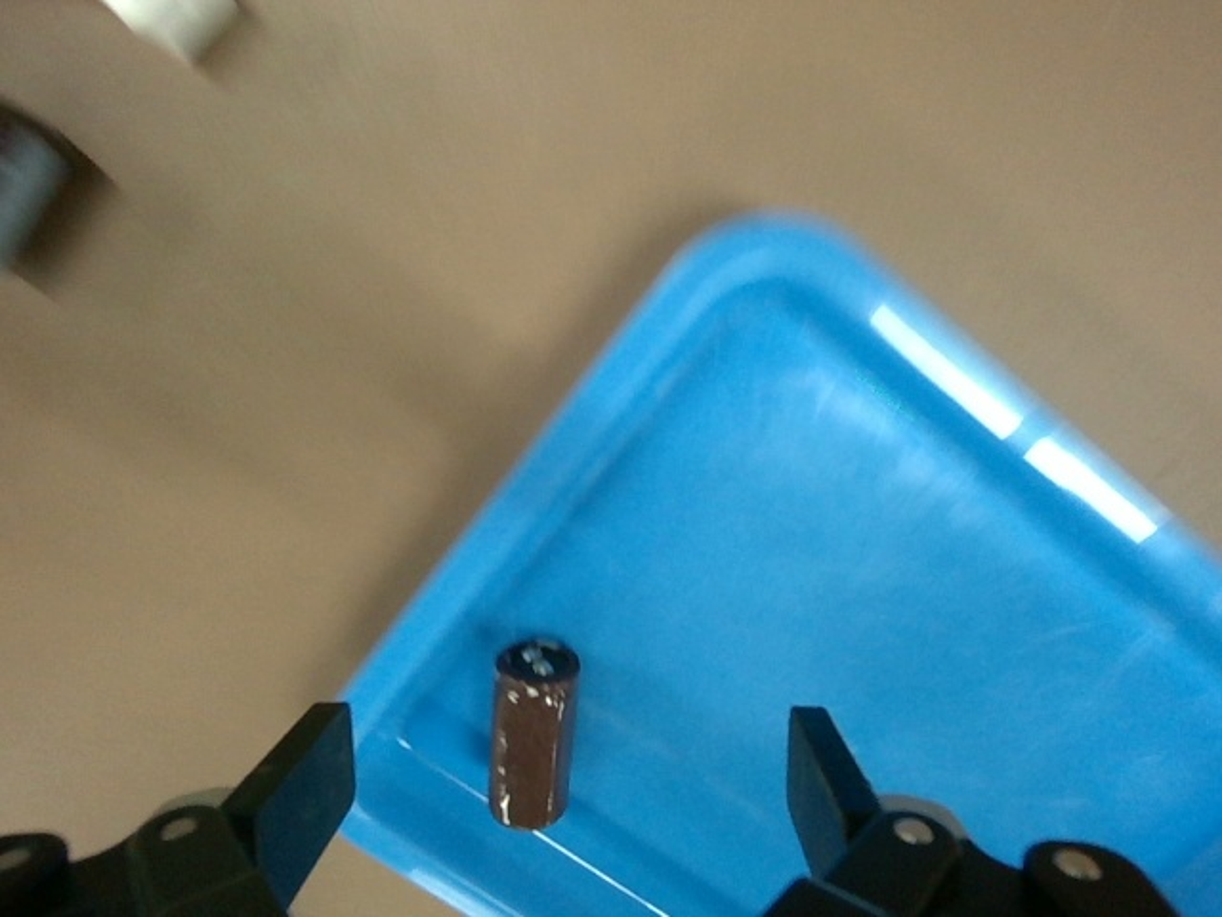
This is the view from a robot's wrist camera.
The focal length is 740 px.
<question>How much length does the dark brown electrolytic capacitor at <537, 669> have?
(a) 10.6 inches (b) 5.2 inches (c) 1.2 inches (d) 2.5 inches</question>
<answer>d</answer>
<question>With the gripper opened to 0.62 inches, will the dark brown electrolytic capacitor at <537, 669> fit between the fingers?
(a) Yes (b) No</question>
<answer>b</answer>
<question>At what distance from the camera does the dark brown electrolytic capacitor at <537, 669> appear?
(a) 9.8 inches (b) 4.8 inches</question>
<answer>a</answer>
